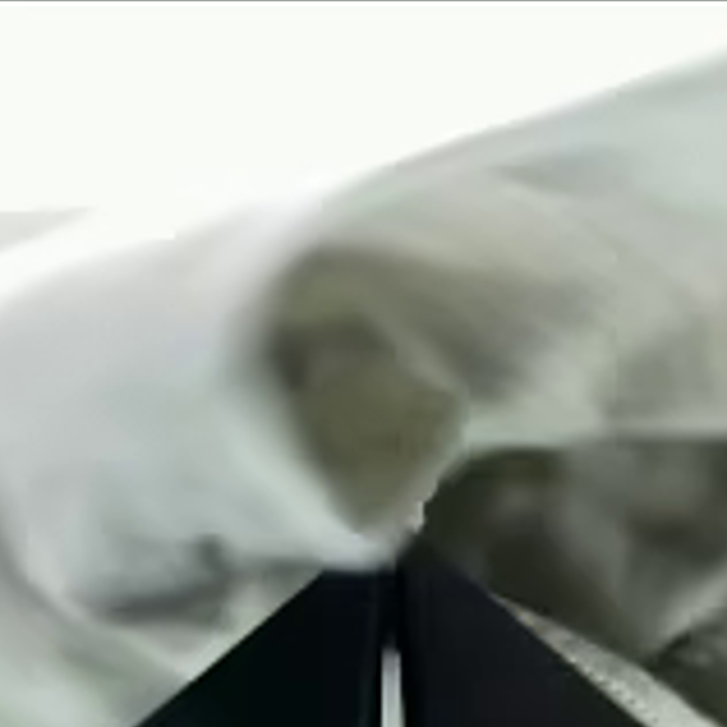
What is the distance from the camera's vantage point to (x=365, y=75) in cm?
22.9

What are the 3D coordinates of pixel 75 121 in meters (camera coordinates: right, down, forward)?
(-0.057, -0.048, 0.220)

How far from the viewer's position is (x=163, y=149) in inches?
8.77

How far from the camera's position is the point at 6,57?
218mm

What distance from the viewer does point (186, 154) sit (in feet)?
0.733

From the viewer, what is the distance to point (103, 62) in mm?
221

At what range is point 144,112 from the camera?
222 millimetres

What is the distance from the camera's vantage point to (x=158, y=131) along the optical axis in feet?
0.730

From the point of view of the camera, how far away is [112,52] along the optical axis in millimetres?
221

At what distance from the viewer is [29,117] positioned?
0.219m
